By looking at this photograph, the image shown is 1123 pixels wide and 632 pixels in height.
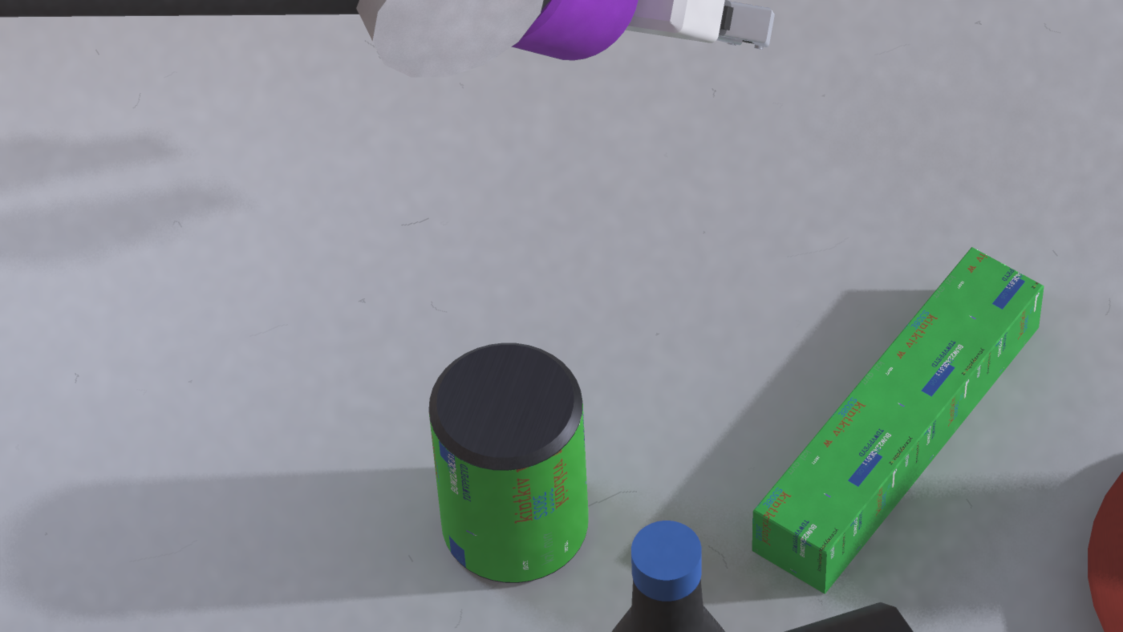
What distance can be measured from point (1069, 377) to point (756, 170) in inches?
8.29

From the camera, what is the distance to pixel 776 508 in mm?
1767

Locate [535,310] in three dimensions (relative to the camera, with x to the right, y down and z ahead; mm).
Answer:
(-14, -3, 1891)

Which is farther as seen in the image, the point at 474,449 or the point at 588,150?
the point at 588,150

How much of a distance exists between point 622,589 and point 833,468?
0.121 metres

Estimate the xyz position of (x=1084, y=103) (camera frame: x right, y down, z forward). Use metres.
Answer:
(0.285, -0.116, 1.961)

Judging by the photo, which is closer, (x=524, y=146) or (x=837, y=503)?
(x=837, y=503)

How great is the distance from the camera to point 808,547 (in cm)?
175.8

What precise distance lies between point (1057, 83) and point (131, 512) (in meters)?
0.559

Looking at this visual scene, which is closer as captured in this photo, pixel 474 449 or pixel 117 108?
pixel 474 449

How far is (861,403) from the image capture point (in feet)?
5.914

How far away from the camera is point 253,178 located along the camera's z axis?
194.9cm

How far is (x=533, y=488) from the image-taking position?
5.652ft

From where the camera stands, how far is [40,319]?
189.8 cm

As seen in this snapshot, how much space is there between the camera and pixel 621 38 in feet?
6.558

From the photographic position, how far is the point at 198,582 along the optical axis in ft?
5.901

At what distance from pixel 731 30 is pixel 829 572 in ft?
0.887
